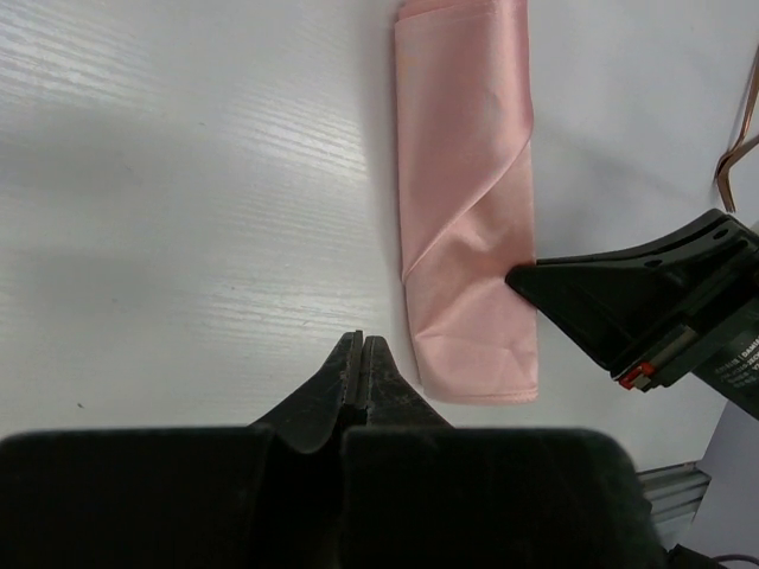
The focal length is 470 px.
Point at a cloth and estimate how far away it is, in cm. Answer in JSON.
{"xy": [463, 50], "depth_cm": 24.0}
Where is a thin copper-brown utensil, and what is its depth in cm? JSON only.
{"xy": [741, 148], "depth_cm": 48.6}
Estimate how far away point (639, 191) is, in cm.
41.3
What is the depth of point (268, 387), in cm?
27.2
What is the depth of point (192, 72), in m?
0.20
